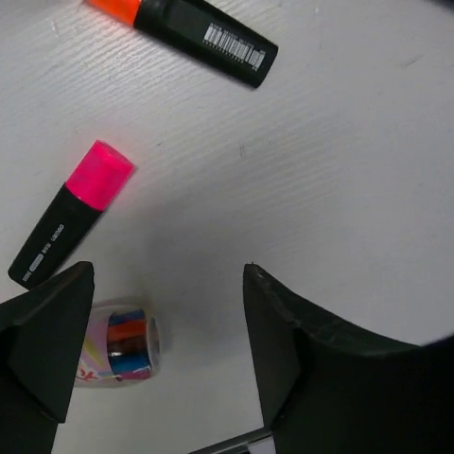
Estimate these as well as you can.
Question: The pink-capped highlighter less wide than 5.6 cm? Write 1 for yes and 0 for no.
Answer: 1

